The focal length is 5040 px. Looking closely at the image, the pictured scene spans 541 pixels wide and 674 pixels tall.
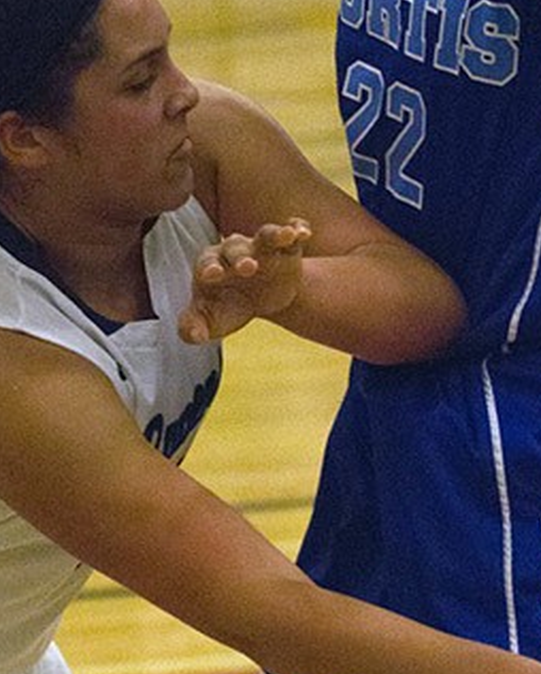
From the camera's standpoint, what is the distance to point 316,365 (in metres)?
11.2

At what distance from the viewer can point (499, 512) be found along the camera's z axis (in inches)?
185

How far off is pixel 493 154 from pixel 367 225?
0.59 feet

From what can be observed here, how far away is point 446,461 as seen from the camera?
474 centimetres

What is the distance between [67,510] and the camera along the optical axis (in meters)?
4.45

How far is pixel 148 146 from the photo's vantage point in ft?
15.1

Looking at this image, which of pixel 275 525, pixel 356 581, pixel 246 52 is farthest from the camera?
pixel 246 52

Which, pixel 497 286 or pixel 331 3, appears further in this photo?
pixel 331 3

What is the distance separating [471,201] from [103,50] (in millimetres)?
404

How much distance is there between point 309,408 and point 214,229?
224 inches

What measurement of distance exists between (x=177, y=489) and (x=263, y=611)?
0.13 m

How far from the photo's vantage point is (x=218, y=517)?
4.41 metres

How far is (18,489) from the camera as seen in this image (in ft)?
14.8

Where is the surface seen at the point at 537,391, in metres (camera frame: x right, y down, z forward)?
(0.25, 0.05, 4.71)

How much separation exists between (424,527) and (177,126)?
0.46 metres

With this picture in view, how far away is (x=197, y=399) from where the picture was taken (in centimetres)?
493

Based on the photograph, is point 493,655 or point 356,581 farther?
point 356,581

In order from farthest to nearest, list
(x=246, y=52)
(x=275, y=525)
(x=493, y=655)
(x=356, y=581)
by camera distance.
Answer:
(x=246, y=52)
(x=275, y=525)
(x=356, y=581)
(x=493, y=655)

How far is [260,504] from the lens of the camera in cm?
959

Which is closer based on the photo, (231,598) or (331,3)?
(231,598)

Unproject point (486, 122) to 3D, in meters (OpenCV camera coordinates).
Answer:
(0.20, -0.20, 4.67)

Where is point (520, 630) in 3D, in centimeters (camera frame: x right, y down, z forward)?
(23, 27, 465)

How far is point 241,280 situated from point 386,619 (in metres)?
0.32
